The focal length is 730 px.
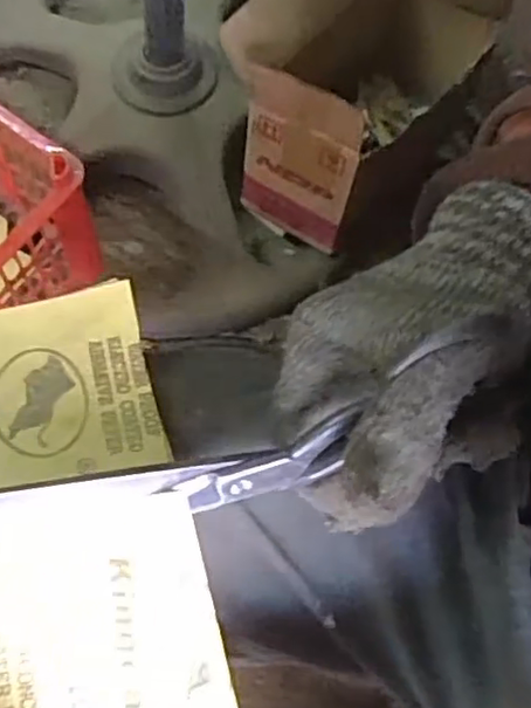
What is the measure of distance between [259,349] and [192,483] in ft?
1.35

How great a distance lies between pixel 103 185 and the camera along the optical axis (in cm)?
71.5

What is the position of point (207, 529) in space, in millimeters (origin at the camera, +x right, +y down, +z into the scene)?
(-28, 82, 329)

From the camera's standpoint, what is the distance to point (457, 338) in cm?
26.6

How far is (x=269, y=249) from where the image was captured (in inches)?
29.36

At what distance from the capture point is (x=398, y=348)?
28.0 cm

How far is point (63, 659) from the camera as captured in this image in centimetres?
26.4

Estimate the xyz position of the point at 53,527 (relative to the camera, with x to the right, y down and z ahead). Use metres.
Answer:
(-0.086, 0.070, 0.281)

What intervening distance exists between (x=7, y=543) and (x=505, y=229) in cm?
22.8

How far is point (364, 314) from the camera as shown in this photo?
299 mm

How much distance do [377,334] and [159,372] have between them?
0.362 ft

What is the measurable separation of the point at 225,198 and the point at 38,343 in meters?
0.40

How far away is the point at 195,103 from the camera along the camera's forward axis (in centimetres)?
68.9

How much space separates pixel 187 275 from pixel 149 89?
0.560 ft

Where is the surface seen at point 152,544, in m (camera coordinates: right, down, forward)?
(-0.047, 0.078, 0.287)

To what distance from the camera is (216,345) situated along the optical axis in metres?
0.69

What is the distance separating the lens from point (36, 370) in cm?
32.7

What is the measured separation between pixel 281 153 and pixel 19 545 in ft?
1.41
